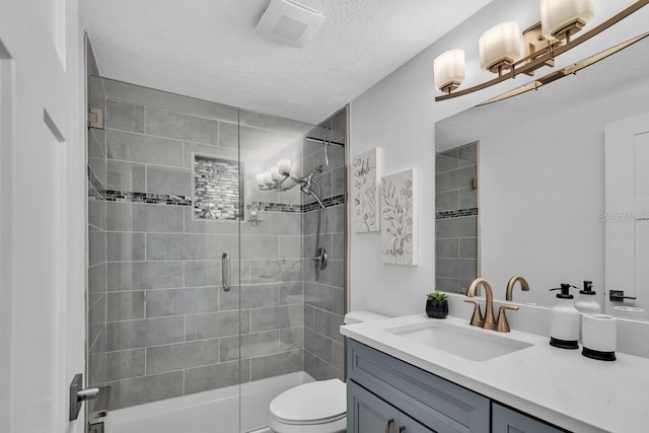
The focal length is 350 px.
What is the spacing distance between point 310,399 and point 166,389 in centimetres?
111

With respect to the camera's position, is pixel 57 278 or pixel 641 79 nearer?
pixel 57 278

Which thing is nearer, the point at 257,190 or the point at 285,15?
the point at 285,15

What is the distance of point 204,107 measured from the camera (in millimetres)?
2545

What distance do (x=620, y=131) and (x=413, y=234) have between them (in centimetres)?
103

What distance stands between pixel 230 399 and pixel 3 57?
8.58 ft

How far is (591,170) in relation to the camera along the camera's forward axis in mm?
1287

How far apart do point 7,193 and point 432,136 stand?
1881mm

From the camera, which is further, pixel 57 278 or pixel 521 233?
pixel 521 233

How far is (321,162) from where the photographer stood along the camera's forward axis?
278 cm

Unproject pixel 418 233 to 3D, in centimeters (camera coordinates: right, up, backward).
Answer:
(54, -10, -203)

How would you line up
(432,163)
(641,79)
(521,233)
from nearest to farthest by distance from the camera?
(641,79), (521,233), (432,163)

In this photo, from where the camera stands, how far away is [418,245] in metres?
2.02

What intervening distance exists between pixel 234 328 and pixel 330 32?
6.65 ft

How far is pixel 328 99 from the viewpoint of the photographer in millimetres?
2666

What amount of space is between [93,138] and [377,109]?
174 centimetres

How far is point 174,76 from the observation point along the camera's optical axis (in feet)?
7.54

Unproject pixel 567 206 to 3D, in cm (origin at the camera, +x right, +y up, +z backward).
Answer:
(93, 4, -136)

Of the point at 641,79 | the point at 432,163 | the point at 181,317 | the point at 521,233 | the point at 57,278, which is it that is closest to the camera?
the point at 57,278

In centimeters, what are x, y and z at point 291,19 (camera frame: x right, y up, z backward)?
(-16, 95, -170)

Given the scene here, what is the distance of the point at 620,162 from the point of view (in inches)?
47.8

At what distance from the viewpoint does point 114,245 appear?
225 centimetres

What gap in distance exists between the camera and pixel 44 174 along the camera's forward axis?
55 centimetres
